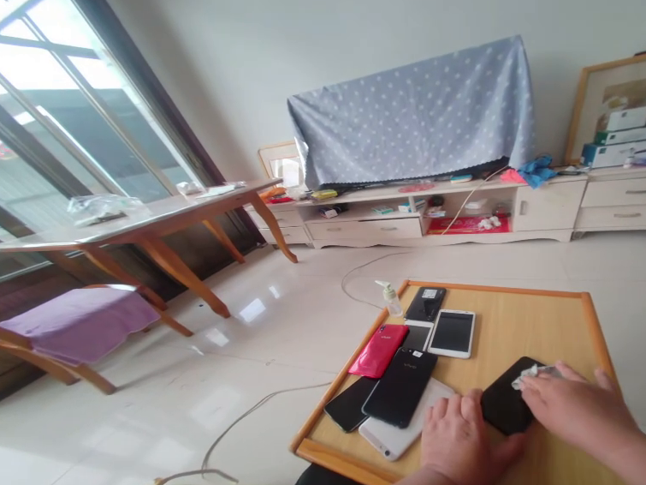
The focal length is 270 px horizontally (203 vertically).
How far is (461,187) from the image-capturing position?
5.326ft

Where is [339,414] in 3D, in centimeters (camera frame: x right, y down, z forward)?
(2.3, 36.5, 39.5)

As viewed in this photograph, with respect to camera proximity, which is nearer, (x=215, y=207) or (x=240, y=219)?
(x=215, y=207)

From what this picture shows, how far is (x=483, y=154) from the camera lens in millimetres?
1504

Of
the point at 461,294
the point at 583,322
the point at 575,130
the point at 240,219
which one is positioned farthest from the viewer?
the point at 240,219

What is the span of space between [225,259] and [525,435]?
2.60 metres

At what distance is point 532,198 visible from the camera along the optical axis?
1405mm

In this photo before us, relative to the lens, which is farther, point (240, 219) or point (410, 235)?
point (240, 219)

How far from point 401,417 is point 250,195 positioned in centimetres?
176.1

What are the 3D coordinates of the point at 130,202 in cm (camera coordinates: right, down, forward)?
(-111.8, -29.0, 203.3)

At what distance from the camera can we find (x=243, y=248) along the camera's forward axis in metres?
3.01

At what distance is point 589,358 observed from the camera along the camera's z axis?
336 millimetres

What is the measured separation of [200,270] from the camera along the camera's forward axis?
269.4 centimetres

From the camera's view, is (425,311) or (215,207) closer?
(425,311)

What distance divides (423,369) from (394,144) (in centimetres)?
175.0

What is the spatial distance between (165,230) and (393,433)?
4.980 feet

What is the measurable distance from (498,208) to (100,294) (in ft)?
8.20

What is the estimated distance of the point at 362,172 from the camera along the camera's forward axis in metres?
1.96

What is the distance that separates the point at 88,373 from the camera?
4.834 ft

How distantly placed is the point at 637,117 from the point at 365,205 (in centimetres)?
155.2

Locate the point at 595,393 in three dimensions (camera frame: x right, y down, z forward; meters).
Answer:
(0.300, 0.221, 0.218)

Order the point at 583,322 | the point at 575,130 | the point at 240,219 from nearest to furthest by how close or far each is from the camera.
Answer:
the point at 583,322 → the point at 575,130 → the point at 240,219

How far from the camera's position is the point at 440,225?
6.125 ft
